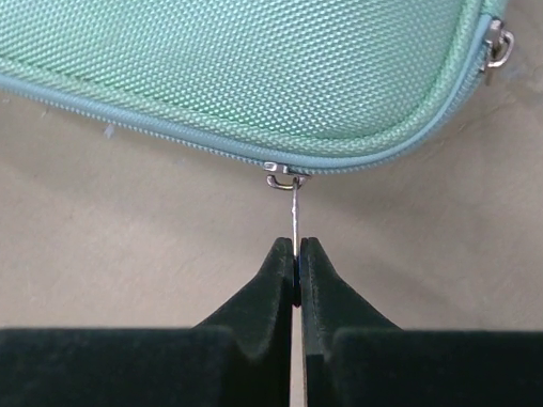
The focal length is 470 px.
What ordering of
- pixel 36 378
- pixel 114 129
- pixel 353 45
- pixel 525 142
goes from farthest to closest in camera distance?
pixel 114 129 > pixel 525 142 > pixel 353 45 > pixel 36 378

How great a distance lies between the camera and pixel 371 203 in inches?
8.22

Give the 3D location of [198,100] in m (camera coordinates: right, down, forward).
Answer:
(-0.018, -0.026, 0.121)

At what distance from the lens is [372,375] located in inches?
1.28

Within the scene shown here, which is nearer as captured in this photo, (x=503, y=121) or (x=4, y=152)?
(x=503, y=121)

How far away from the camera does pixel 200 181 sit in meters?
0.219

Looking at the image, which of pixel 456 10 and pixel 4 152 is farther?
pixel 4 152

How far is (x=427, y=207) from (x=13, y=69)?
0.164 m

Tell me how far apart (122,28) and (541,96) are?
17.3 cm

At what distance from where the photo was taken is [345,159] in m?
0.119

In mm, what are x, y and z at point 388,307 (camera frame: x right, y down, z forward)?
(54, 48, 211)

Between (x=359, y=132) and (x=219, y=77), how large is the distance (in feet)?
0.126

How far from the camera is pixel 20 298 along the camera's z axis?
0.775ft

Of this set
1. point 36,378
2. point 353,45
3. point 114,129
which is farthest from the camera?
point 114,129

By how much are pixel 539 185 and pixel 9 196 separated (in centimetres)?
24.9

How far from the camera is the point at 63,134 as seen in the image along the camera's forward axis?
227 mm

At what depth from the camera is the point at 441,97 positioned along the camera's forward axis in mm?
114

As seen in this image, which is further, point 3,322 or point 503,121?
point 3,322

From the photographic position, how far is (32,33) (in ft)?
0.430

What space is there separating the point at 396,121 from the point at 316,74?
0.077 feet

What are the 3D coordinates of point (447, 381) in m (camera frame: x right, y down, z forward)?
(0.012, 0.012, 0.032)

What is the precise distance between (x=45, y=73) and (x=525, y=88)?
18.6 cm

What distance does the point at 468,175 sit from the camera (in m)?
0.202
